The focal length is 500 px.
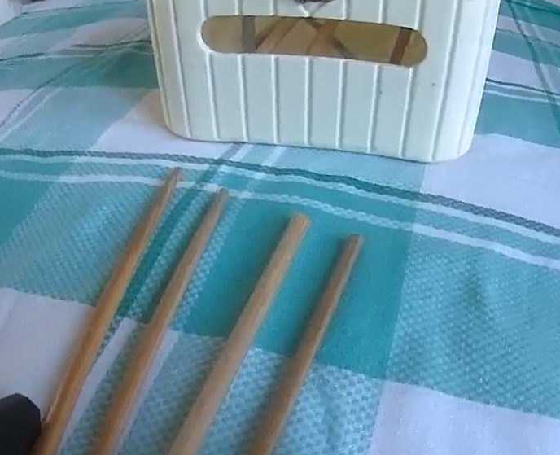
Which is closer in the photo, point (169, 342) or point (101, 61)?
point (169, 342)

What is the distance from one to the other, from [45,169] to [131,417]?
16.1cm

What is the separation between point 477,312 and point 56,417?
14.1 cm

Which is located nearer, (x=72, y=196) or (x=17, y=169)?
(x=72, y=196)

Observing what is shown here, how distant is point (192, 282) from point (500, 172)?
0.517 ft

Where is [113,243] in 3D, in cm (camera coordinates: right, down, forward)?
(-6.5, 0.4, 19.1)

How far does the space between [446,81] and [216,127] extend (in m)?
0.110

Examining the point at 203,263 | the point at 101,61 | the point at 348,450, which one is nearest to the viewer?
the point at 348,450

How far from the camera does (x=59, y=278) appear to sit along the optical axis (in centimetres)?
17.7

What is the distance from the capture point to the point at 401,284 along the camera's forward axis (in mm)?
171

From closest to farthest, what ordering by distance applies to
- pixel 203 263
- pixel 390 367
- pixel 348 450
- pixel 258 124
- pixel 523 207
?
pixel 348 450 → pixel 390 367 → pixel 203 263 → pixel 523 207 → pixel 258 124

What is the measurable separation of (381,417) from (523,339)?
0.061 meters

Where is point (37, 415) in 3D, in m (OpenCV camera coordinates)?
(-0.067, 0.048, 0.118)

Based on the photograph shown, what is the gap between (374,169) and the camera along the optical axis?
0.229 m

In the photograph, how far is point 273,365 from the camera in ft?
0.478

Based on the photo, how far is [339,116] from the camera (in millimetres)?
230

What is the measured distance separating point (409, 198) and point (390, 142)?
34 millimetres

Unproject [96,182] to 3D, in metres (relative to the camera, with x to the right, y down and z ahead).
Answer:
(-0.085, -0.024, 0.226)

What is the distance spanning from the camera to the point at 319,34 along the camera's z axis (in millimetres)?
206

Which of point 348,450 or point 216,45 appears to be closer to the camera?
point 348,450

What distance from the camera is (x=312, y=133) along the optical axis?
238mm

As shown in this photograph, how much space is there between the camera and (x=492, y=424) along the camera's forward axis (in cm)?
12.9

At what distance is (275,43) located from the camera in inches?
8.38
